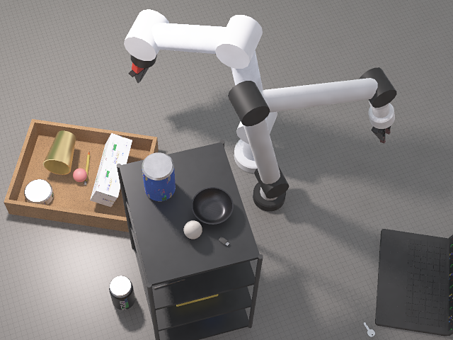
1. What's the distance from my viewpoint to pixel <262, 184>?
2.3 m
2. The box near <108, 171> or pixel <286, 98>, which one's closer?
pixel <286, 98>
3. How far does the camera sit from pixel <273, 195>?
2.3 m
